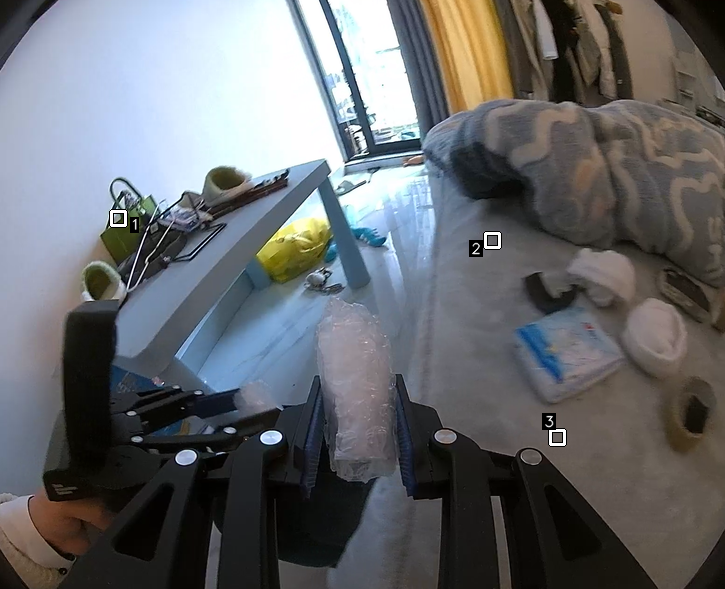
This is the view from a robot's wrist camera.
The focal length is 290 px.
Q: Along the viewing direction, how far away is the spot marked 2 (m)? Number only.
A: 0.286
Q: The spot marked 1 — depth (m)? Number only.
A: 0.538
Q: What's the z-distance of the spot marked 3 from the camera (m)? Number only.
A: 0.121
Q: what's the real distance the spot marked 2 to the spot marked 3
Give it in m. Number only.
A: 0.217
